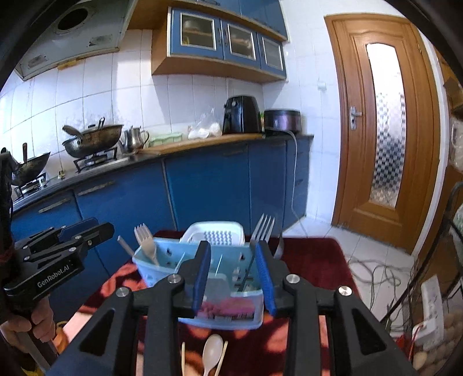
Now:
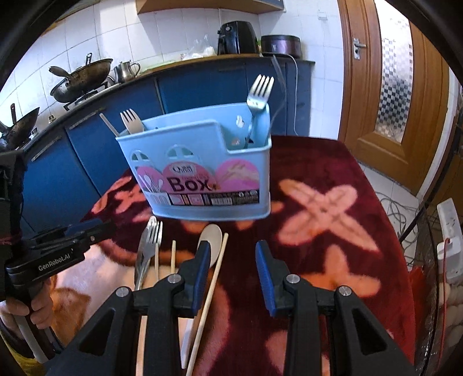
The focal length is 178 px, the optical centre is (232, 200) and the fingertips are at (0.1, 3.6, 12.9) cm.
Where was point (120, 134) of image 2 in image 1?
[135, 254]
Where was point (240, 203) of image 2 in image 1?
[238, 319]
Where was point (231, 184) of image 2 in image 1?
[232, 310]
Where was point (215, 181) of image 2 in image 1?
[219, 308]
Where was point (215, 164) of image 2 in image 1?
[220, 299]
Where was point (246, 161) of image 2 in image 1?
[245, 299]
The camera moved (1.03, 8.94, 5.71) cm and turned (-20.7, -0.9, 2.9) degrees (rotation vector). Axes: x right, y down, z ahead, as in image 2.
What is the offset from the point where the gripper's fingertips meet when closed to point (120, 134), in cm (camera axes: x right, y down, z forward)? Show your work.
Match in image 1: (135, 254)
Lens distortion: too large to triangulate
Depth ~ 19.5 cm
Right of the camera ~ -15.2 cm
Down from the camera ~ -9.1 cm
From the fingertips = (right, down, depth) - fingertips = (-15.2, -9.1, 19.5) - (0.1, 3.6, 12.9) = (-15.3, -12.7, 6.6) cm
If I closed now, would that point be between the fingertips? no
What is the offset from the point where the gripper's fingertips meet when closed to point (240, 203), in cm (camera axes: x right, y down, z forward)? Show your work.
Match in image 1: (238, 319)
Lens distortion: too large to triangulate
Depth ~ 22.8 cm
Right of the camera = (x - centre x) * depth / focal length = (240 - 232) * 22.8 / 178 = 1.0 cm
Down from the camera = (y - centre y) * depth / focal length = (203 - 200) * 22.8 / 178 = 0.4 cm
From the fingertips = (right, down, depth) - fingertips = (1.0, 0.4, 22.8) - (0.1, 3.6, 12.9) = (0.9, -3.2, 9.9) cm
If I closed now, would that point be between the fingertips? no
